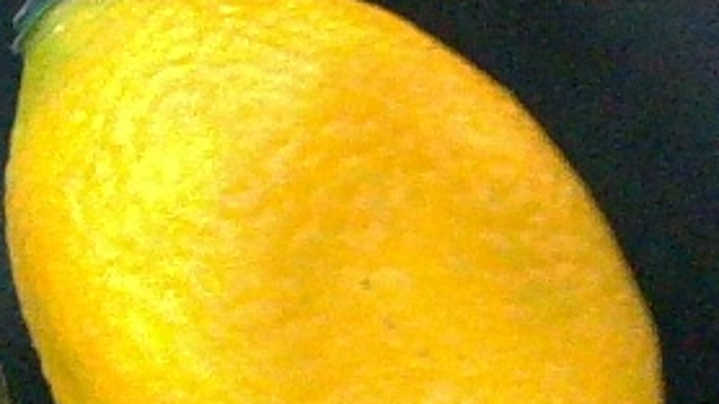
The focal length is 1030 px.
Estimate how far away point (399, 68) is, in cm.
10.5
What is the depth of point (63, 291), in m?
0.100
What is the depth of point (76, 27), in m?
0.111
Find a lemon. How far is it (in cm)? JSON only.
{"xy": [337, 312], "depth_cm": 9.3}
